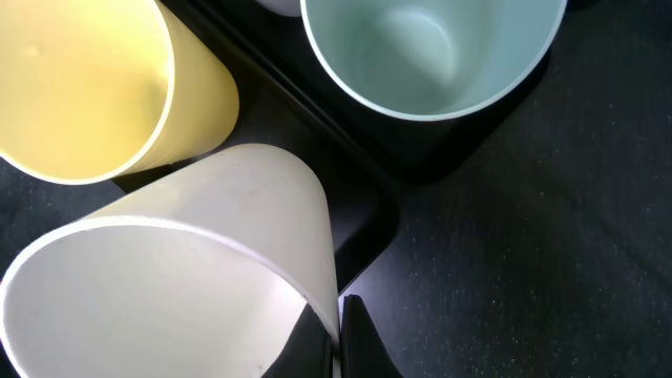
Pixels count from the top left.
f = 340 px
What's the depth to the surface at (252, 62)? Somewhere near 193 millimeters.
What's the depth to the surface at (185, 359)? Somewhere near 118 millimeters.
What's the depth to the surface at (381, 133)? Somewhere near 192 millimeters.
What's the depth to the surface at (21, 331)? Somewhere near 86 millimeters.
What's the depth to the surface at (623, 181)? Somewhere near 182 millimeters.
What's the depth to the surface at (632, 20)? Somewhere near 171 millimeters.
